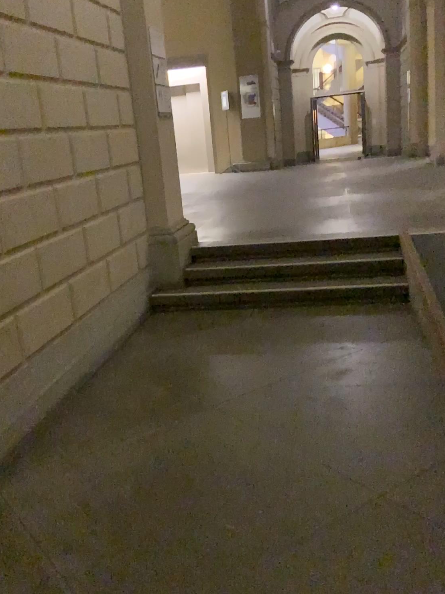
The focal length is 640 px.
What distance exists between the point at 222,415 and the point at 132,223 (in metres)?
2.21

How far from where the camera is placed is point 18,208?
314 centimetres

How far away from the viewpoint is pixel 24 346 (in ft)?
10.4

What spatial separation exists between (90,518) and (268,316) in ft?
8.55

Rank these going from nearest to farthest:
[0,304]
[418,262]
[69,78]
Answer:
[0,304] → [69,78] → [418,262]

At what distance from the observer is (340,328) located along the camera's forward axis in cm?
441

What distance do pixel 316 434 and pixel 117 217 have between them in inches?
93.7

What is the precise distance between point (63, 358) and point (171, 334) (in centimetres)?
113

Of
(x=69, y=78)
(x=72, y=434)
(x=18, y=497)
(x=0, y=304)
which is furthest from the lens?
(x=69, y=78)

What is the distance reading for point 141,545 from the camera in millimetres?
2261

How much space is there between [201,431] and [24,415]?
872 millimetres

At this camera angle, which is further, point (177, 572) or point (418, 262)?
point (418, 262)

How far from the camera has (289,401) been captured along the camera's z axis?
3.35m

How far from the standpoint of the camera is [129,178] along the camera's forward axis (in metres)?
4.96

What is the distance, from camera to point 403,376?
353cm

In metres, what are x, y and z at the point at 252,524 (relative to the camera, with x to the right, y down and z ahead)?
(0.11, 0.83, 2.33)

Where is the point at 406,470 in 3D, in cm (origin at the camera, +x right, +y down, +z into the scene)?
(74, 70, 259)

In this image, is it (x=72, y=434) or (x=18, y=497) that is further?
(x=72, y=434)

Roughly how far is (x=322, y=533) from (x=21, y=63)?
8.65 feet

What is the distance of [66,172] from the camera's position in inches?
147

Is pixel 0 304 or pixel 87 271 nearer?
pixel 0 304

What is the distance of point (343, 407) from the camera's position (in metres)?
3.22

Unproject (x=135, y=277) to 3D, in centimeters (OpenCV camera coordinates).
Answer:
(-68, -15, 496)
